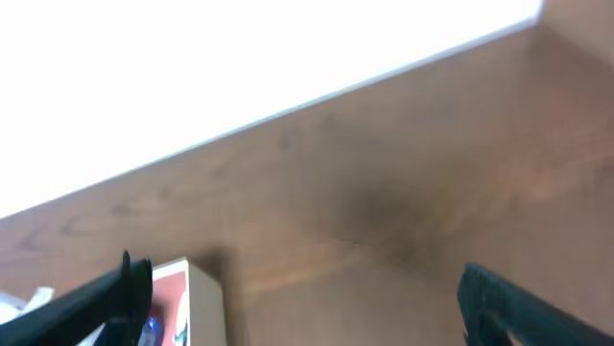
Of the point at (407, 30) and the point at (496, 164), which is a longer way from the camera?
Answer: the point at (407, 30)
Of the point at (419, 54) and the point at (448, 198), which is a longer way from the camera?
Answer: the point at (419, 54)
Of the point at (184, 306) and the point at (532, 76), which is a longer way from the camera?
Answer: the point at (532, 76)
i need the depth for the point at (316, 215)
Write numbers in words.
Answer: four hundred sixty-three millimetres
what's the real distance the point at (316, 215) to the point at (532, 76)
Write numbers in words.
Answer: four hundred thirty-five millimetres
